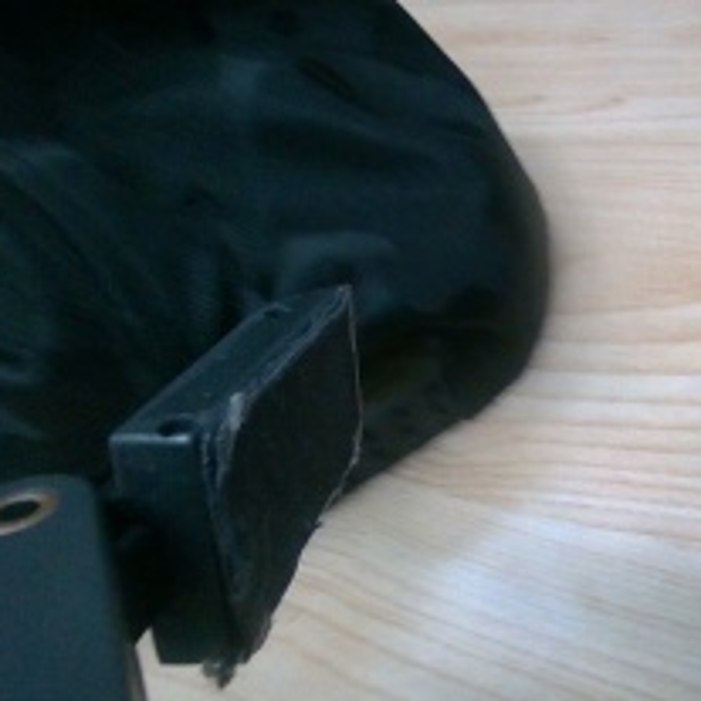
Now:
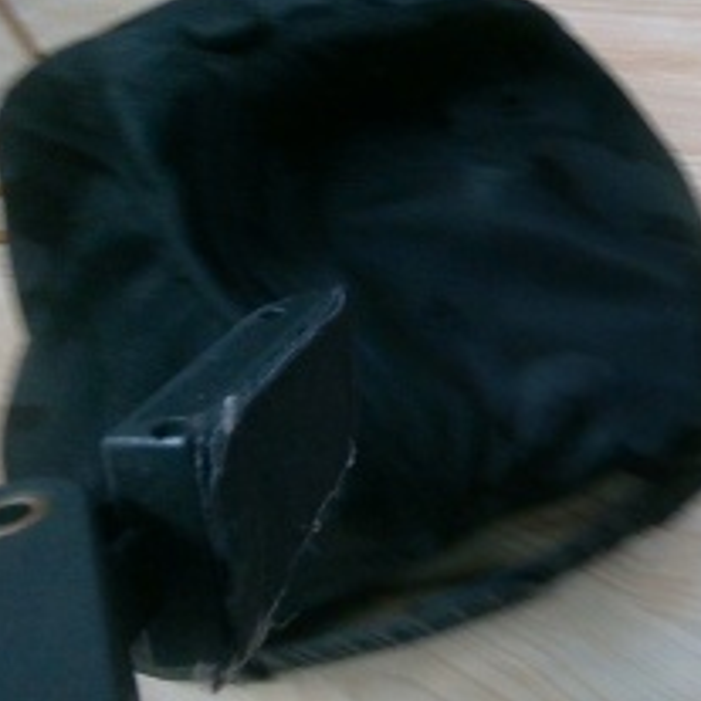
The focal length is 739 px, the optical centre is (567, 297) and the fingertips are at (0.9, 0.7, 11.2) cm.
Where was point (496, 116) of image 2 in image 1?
[265, 31]
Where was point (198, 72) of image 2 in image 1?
out of view
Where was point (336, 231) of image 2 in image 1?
[72, 122]
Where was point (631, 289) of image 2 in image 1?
[419, 178]
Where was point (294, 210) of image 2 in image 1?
[14, 93]
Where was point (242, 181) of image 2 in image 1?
out of view
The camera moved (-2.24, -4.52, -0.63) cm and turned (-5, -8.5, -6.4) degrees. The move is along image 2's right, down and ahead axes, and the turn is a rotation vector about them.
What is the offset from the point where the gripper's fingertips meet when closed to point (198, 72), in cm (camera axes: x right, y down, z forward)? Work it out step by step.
Match in image 1: out of view, so can't triangulate
Depth: about 14.5 cm
Right of the camera = (x - centre x) * depth / focal length = (198 - 567) * 14.5 / 739 = -7.2 cm
Down from the camera = (y - centre y) * depth / focal length = (72 - 297) * 14.5 / 739 = -4.4 cm
Offset = (right, down, depth) - fingertips = (-7.2, -4.4, 14.5) - (0.9, 0.7, 11.2) = (-8.1, -5.1, 3.3) cm
Would the fingertips close on that exact spot? no
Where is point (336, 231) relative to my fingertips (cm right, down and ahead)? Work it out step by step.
Match in image 1: (72, 122)
Lens distortion: small
With the camera's turn undone = (72, 122) rotated by (5, 8.5, 6.4) degrees = (231, 24)
Disparity in y = 24 - 231 = -207 px
Pixels from centre = 24 - 297 = -273 px
Depth = (focal length * move down - pixels from centre * move ahead) / disparity = (739 * (-4.52) - (-273) * (-0.63)) / (-207) = (-3340.28 - 171.99) / (-207) = -3512.27 / (-207) = 17.0 cm
Right of the camera = (x - centre x) * depth / focal length = (336 - 567) * 17.0 / 739 = -5.3 cm
Down from the camera = (y - centre y) * depth / focal length = (231 - 297) * 17.0 / 739 = -1.5 cm
Offset = (right, down, depth) - fingertips = (-5.3, -1.5, 17.0) - (0.9, 0.7, 11.2) = (-6.2, -2.2, 5.8) cm
Would the fingertips close on that exact spot? no
